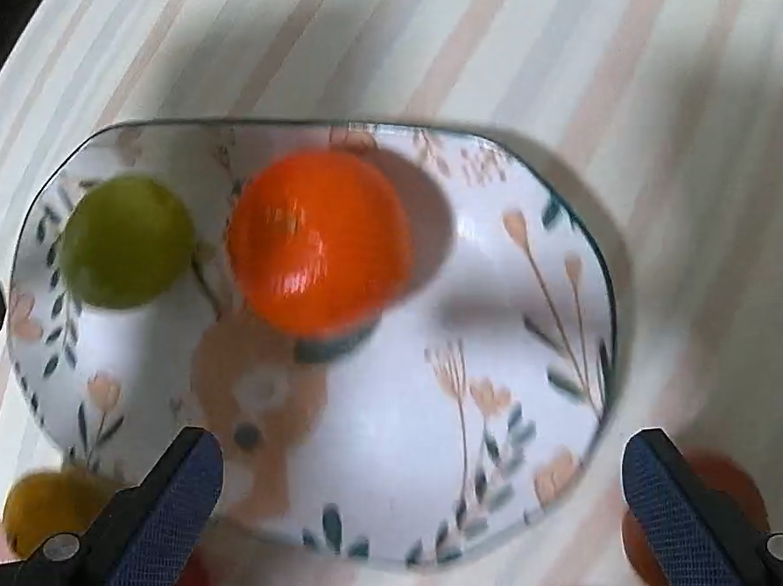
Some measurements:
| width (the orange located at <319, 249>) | 0.060m |
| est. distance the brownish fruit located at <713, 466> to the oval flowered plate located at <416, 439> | 0.110m |
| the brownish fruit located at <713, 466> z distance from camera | 0.158m |
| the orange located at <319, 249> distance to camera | 0.164m |
